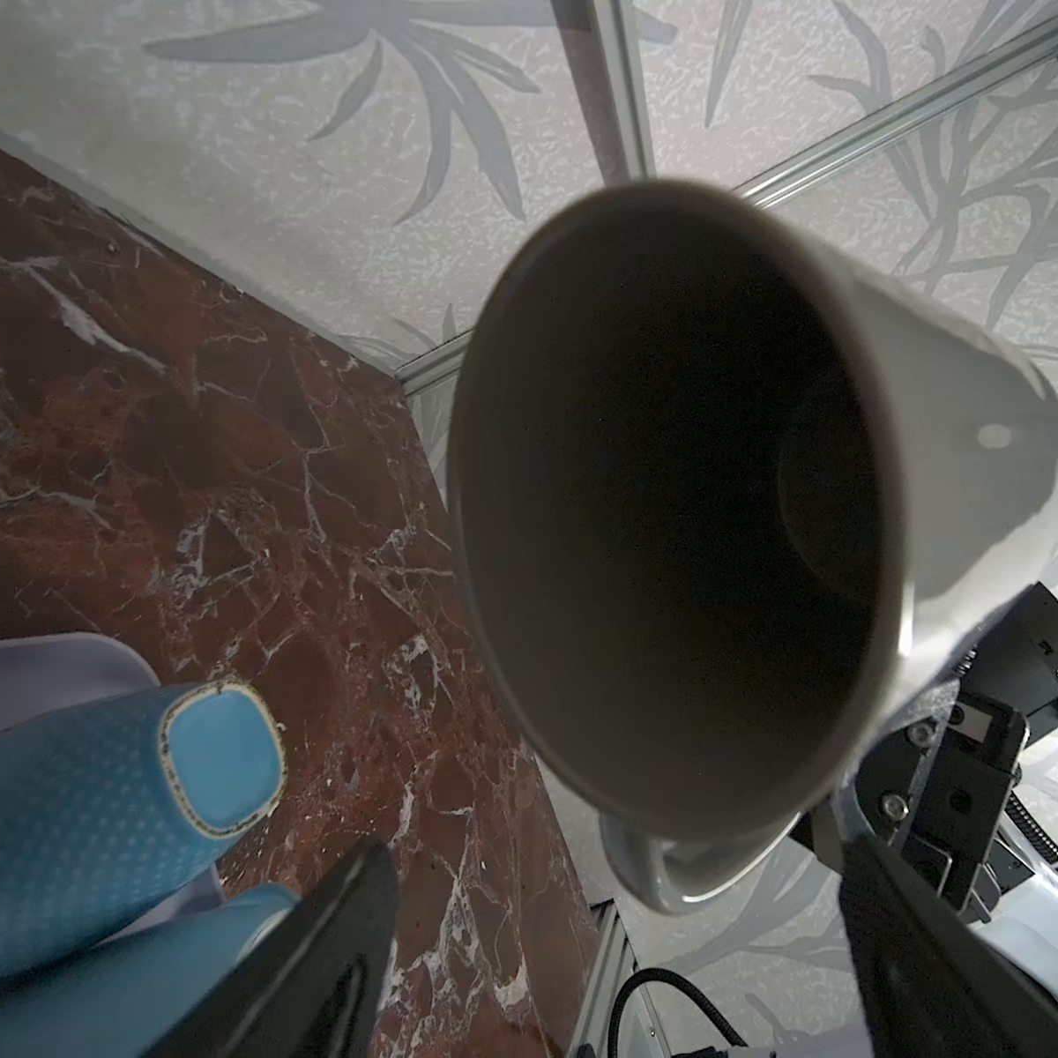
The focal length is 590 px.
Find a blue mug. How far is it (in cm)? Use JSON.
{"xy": [53, 828], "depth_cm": 18.5}
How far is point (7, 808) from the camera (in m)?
0.187
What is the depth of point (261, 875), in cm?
32.8
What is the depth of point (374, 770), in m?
0.448
